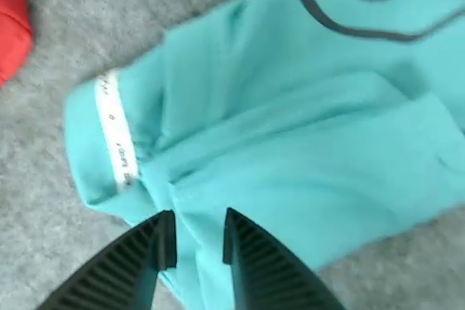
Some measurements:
[INFO] straight-line distance the teal shirt located at (308, 126) to the white neck label located at (118, 135) (centimetres): 8.3
[INFO] width of the white neck label in scene (centimetres): 1.2
[INFO] the white neck label size along longest axis (centimetres): 5.1
[INFO] sensor-to-white neck label distance (centimetres): 16.7
[INFO] sensor-to-teal shirt distance (centimetres): 16.2
